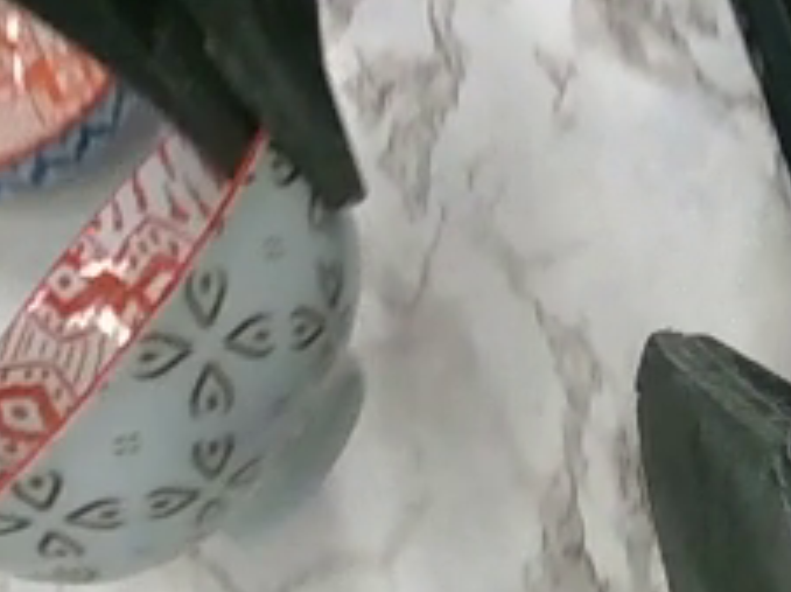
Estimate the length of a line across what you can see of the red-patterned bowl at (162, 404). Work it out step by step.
Real span ≈ 8.6 cm
Edge pixels: (42, 576), (309, 194)
Span in the image = √((309 − 42)² + (576 − 194)²) = 466 px
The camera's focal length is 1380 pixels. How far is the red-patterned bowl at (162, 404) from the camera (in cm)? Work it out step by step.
Distance from the camera = focal length × real span ÷ span in the image = 1380 × 8.6 ÷ 466 = 25.5 cm
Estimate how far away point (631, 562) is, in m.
0.368
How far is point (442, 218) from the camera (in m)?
0.441
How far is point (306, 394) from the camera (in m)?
0.263
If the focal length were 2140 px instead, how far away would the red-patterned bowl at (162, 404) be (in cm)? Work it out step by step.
Distance from the camera = focal length × real span ÷ span in the image = 2140 × 8.6 ÷ 466 = 39.5 cm
